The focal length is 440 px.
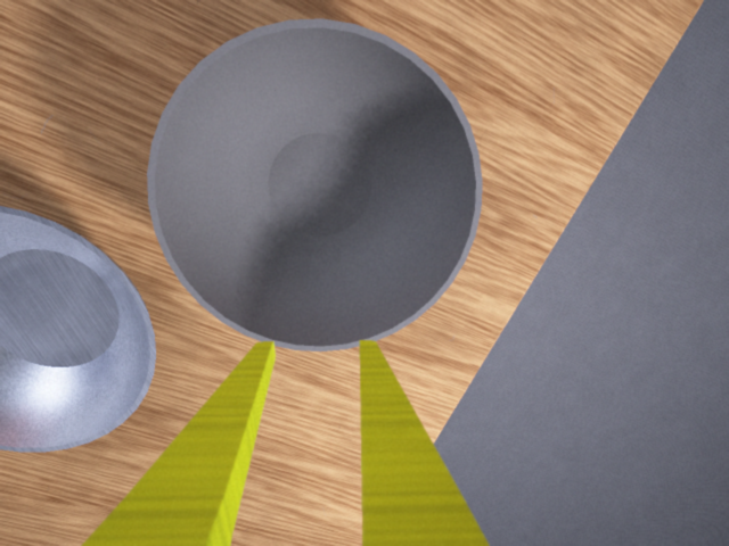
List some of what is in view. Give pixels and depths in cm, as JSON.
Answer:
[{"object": "bowl", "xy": [314, 184], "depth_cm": 24.5}]

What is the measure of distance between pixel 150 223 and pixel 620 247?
1234 millimetres

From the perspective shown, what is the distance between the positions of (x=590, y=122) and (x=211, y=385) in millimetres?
283

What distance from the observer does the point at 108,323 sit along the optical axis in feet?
0.85

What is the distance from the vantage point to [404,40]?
0.749 ft

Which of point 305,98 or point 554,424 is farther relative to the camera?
point 554,424

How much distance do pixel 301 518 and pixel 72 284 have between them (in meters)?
0.23

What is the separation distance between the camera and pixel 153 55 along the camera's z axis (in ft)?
0.72

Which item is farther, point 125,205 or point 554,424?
point 554,424

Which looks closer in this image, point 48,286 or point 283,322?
point 283,322

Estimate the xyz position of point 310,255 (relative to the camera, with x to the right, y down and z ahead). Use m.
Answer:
(-0.032, -0.010, 0.256)

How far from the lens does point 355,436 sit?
1.025 feet

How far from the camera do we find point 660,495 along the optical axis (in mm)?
1526

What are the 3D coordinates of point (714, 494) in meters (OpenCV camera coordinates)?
(1.240, 0.784, 1.553)

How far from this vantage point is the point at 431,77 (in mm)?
180

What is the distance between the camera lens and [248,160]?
0.23 meters

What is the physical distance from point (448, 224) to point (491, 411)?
4.051 ft

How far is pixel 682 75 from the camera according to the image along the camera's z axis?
3.411 feet
